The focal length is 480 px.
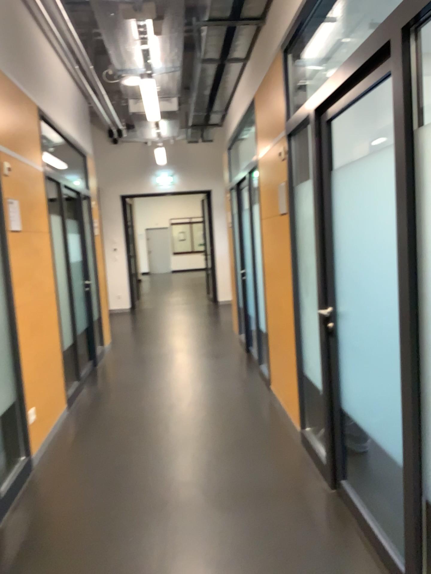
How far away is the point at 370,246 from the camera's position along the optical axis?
6.43 ft

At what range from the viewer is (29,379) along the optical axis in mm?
3268

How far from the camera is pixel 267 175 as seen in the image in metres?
3.32

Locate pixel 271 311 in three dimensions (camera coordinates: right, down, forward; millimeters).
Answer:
(407, 194, 3553)

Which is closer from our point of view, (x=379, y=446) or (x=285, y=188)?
(x=379, y=446)

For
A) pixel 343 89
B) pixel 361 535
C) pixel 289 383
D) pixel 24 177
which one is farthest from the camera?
pixel 289 383

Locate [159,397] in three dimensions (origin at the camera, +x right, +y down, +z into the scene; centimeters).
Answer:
(-52, 102, 440)

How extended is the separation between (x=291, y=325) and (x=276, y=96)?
5.62 ft

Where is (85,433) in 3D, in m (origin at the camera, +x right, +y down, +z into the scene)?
(-1.01, 1.13, 3.70)

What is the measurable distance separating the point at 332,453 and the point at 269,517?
19.7 inches

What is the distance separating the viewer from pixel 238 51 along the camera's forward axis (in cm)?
407

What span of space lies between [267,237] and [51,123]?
8.05ft

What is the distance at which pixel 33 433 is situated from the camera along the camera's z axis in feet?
10.9

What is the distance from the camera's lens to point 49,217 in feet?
13.6

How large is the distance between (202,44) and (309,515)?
153 inches

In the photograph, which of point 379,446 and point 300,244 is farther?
point 300,244

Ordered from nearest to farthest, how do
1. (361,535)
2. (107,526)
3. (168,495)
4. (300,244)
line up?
1. (361,535)
2. (107,526)
3. (168,495)
4. (300,244)

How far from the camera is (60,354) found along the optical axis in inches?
166

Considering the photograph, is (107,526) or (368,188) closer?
(368,188)

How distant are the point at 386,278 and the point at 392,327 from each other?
0.61ft

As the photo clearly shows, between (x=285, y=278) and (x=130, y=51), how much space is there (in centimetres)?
285

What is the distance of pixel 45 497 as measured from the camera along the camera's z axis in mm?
2809

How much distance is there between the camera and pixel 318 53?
3518 millimetres
